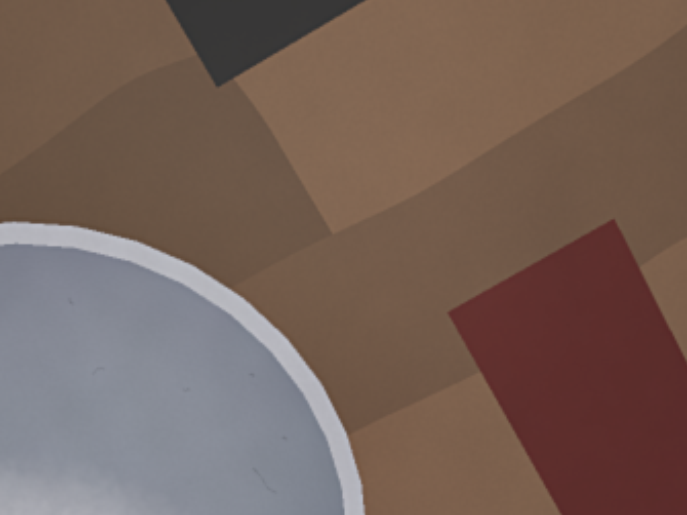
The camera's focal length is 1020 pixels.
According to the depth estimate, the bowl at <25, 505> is 17.7 cm from the camera.
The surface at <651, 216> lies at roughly 17.6 cm from the camera.
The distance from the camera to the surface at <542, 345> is 17.9 cm.
